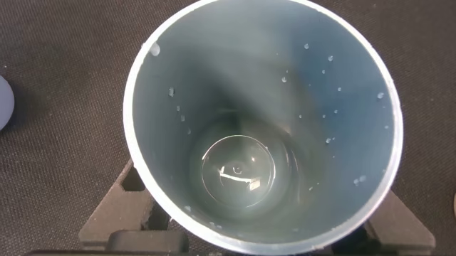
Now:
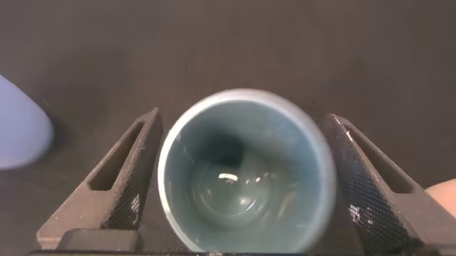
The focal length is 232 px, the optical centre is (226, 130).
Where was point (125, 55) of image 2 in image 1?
[108, 10]
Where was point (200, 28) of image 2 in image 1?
out of view
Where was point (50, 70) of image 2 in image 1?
[10, 25]
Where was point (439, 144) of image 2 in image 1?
out of view
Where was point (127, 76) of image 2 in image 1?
[111, 36]
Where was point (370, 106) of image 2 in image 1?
[403, 80]
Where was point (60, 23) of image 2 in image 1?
out of view
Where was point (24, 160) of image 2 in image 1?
out of view
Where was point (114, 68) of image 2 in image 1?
[94, 26]
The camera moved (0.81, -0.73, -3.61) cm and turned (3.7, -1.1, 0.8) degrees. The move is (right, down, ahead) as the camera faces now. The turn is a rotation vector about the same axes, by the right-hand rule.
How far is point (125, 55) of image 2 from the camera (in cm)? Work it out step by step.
In image 1: (108, 10)
Lens distortion: small
Without the rotation = (108, 10) rotated by (-3.7, 1.1, -0.8) degrees = (115, 31)
Parallax in y = 31 - 55 = -24 px
Pixels from centre = 31 - 130 = -99 px
Depth = (focal length * move down - pixels from centre * move ahead) / parallax = (232 * (-0.73) - (-99) * (-3.61)) / (-24) = (-169.36 - 357.39) / (-24) = -526.75 / (-24) = 21.9 cm
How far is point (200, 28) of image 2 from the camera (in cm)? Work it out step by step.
In image 1: out of view, so can't triangulate
Estimated depth ~ 22.9 cm
